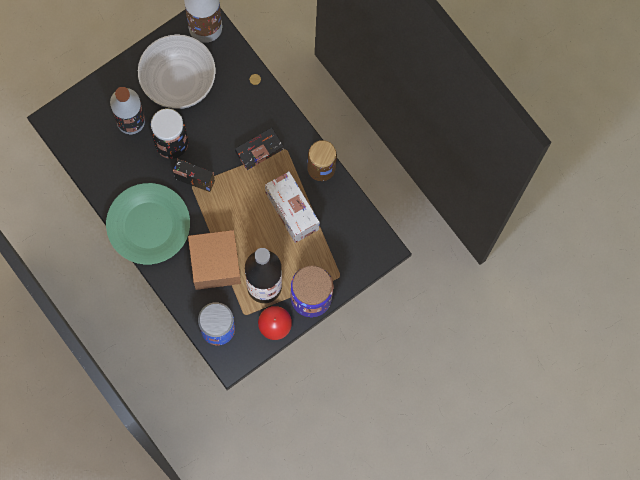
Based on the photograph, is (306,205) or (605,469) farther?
(605,469)

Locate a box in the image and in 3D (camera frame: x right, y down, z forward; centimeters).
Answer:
(292, 207), at (-5.9, -7.0, 336.0)

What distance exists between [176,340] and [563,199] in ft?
3.816

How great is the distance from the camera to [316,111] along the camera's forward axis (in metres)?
4.483

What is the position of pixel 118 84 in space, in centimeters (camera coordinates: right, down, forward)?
(-45.1, -34.8, 349.5)

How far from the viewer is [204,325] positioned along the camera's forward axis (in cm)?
325.9

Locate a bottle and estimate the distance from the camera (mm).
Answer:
[127,110], 3330 mm

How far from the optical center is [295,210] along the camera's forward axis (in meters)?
3.358

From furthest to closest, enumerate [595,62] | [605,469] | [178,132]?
1. [595,62]
2. [605,469]
3. [178,132]

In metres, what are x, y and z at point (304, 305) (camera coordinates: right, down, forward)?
(-0.032, 0.137, 3.262)

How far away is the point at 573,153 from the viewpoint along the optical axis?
446.9 cm

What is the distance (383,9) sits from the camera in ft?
12.014

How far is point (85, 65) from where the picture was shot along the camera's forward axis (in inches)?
177.21

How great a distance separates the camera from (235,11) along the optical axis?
14.925 ft

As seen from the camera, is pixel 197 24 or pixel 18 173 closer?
pixel 197 24

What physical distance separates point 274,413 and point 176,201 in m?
1.043

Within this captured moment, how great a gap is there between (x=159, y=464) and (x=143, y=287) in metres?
0.871

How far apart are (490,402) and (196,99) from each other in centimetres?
134.9

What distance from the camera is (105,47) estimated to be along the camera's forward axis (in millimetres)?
4515
